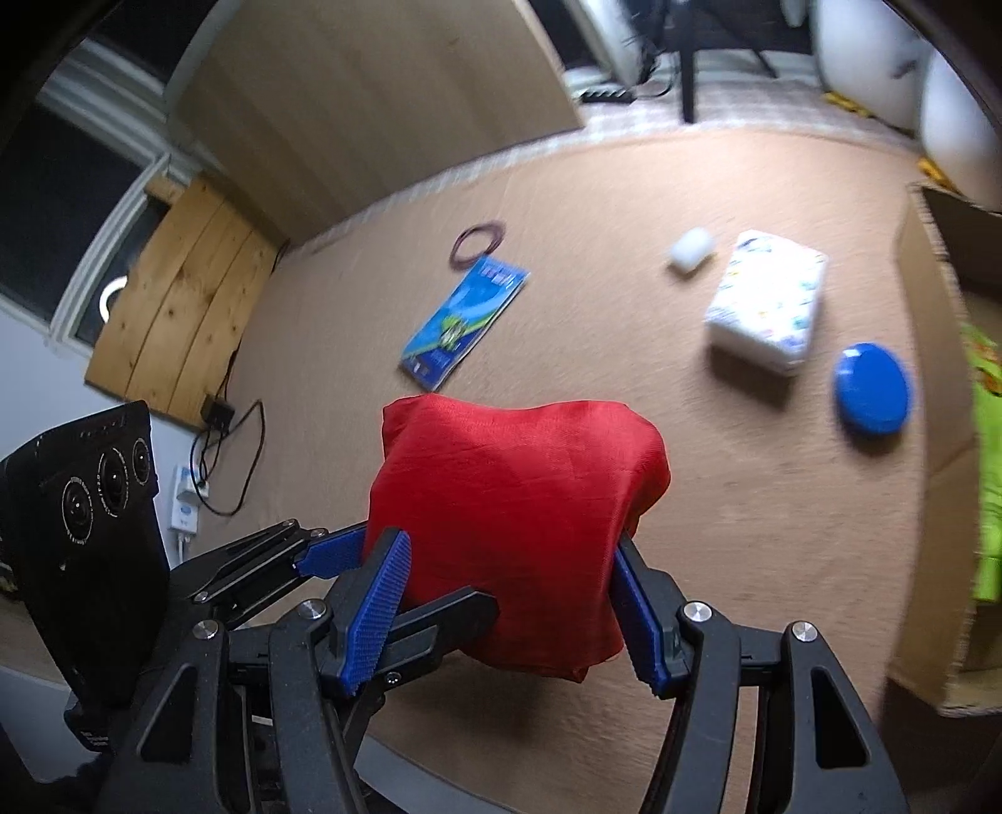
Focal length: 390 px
The longest measurement of the blue packet is around 11.3 centimetres.
In this image, the depth of the red bag is roughly 11.5 centimetres.
From the lens, the blue packet is about 28.1 centimetres away.
